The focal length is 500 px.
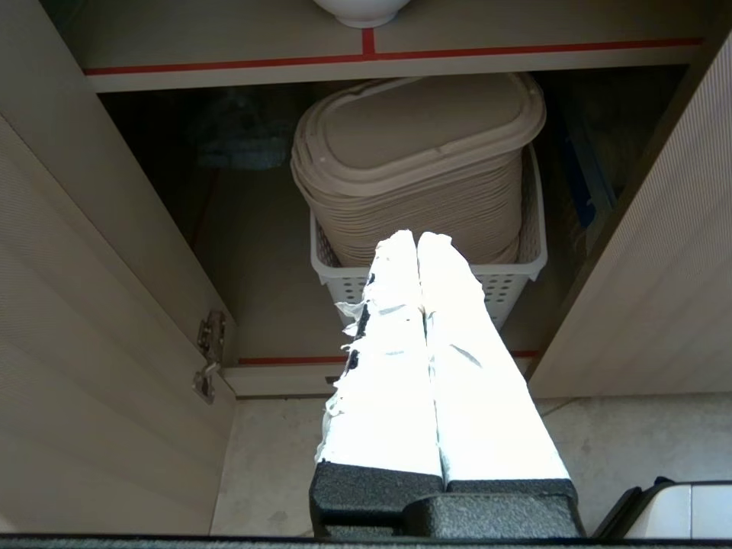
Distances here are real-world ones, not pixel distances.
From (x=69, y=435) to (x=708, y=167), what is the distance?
1.550 feet

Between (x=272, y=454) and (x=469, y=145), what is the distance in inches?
19.83

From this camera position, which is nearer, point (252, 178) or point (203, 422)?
point (203, 422)

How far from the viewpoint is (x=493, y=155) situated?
1.482 ft

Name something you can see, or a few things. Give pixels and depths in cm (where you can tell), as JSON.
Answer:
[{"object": "white basket", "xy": [502, 287], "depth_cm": 55.2}, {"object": "stacked beige lids", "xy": [419, 153], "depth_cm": 44.7}, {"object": "open cabinet", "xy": [39, 252], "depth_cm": 32.7}, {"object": "dish", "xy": [361, 10]}]

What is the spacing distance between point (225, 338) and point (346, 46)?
41.0 cm

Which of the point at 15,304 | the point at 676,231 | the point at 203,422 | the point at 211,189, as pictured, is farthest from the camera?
the point at 211,189

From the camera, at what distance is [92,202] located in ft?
1.264

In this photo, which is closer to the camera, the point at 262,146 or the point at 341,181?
the point at 341,181

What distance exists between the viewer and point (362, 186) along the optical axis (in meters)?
0.445

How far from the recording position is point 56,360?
34.2 centimetres

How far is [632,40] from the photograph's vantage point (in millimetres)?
369

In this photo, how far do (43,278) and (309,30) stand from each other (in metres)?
0.269

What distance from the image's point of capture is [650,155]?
30.4cm

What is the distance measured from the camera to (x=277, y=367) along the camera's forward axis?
0.649 m

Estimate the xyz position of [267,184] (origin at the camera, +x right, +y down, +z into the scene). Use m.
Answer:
(-0.179, -0.164, 0.897)

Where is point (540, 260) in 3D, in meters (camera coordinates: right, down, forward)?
(0.186, -0.015, 0.519)

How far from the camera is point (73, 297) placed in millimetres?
360
